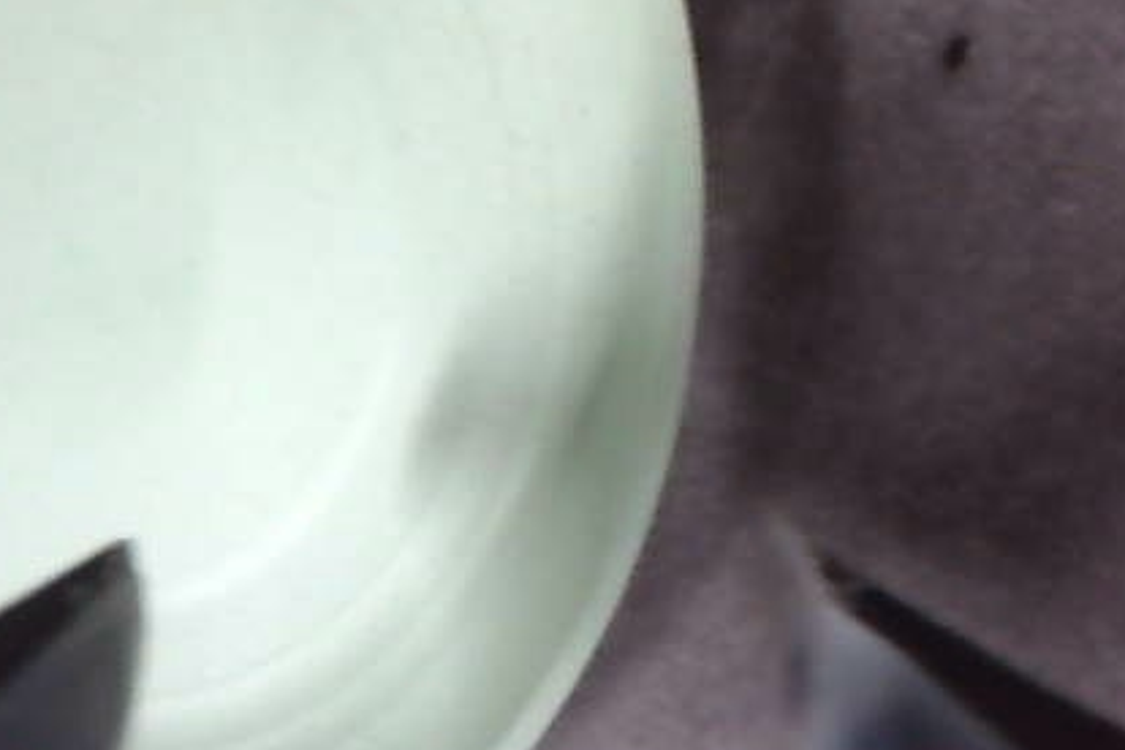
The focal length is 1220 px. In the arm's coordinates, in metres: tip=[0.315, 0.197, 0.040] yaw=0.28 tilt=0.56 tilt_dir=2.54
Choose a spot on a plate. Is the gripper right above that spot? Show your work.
Plate: pixel (137, 107)
Where the gripper would land: (507, 556)
Error right in the picture ≈ -0.058 m
Error up in the picture ≈ 0.059 m
Picture right, in the arm's axes = (cos(yaw), sin(yaw)) = (cos(0.28), sin(0.28)) = (0.961, 0.276)
Picture up, in the arm's axes = (-sin(yaw), cos(yaw)) = (-0.276, 0.961)
Move = error right × picture right + error up × picture up = -0.058 × (0.961, 0.276) + 0.059 × (-0.276, 0.961) = (-0.072, 0.041) m
New position = tip + move = (0.315, 0.197) + (-0.072, 0.041) = (0.243, 0.238) m
Length of the move = √((-0.072)² + 0.041²) = 0.083 m
Lined up (within 0.02 m)? 0.083 ≥ 0.02, so no
